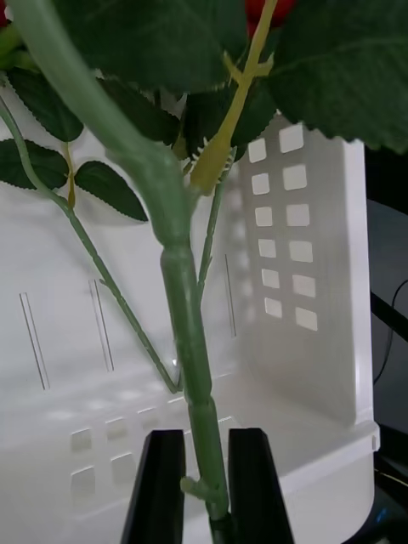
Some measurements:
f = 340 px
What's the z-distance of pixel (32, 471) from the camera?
I'd say 21.7 cm.

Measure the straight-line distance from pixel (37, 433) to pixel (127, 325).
10.2 cm

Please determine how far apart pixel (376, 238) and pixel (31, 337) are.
The distance is about 147.4 cm.

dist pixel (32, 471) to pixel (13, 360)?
~7.4 cm

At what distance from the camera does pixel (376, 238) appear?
The depth is 140.9 cm.

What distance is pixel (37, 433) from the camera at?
I'd estimate 24.5 cm.

